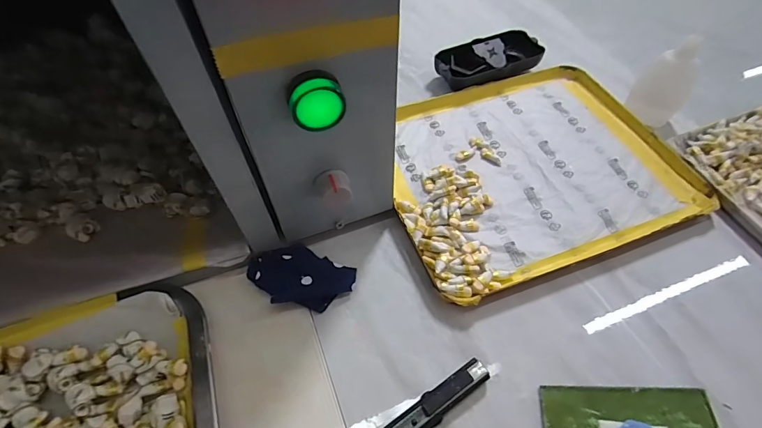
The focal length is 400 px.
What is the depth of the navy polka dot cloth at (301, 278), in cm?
29.1
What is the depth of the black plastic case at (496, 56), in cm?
42.1
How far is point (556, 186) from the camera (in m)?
0.33
